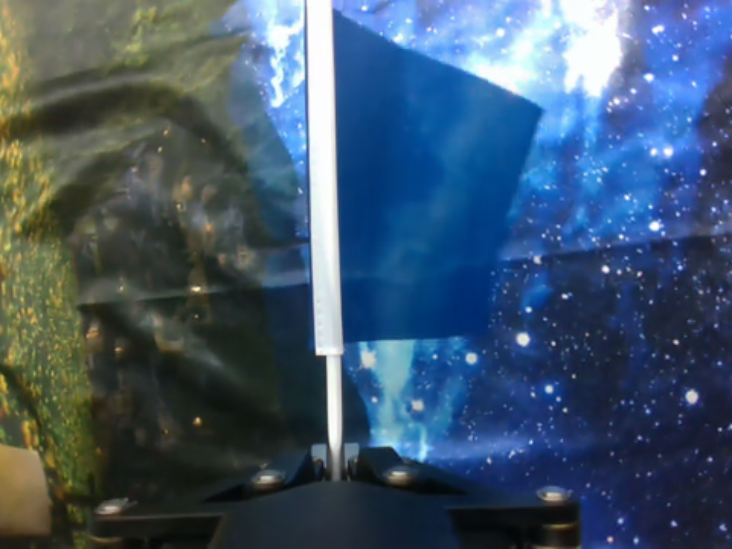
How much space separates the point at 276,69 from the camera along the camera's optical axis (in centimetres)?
53.1

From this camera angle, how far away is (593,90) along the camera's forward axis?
484 mm

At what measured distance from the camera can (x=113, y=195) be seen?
0.56m

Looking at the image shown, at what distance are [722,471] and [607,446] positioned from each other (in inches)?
2.85

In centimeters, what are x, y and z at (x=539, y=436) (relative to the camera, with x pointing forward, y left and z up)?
(48.9, -12.1, -11.4)

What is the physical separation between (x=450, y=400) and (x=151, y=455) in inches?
9.53

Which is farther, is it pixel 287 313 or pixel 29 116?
pixel 29 116

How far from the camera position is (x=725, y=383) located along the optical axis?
466 mm

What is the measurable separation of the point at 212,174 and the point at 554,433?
321 millimetres

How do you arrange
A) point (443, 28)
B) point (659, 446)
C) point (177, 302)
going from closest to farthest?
point (659, 446), point (443, 28), point (177, 302)

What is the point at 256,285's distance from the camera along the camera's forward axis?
532mm

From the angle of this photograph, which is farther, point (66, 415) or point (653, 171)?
point (66, 415)

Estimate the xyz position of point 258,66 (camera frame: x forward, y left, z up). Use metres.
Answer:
(0.535, 0.084, 0.162)

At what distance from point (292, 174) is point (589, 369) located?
0.26m

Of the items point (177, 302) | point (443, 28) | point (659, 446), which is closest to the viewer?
point (659, 446)

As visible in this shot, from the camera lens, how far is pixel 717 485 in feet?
1.53

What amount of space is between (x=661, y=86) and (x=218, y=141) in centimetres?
32.4

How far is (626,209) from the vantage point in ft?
1.57

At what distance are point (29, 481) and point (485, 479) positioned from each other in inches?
14.19

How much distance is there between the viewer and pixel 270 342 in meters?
0.53

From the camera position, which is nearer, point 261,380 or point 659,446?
point 659,446

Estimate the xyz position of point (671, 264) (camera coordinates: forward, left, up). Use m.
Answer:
(0.473, -0.206, 0.007)

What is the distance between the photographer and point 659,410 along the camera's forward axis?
0.47 m
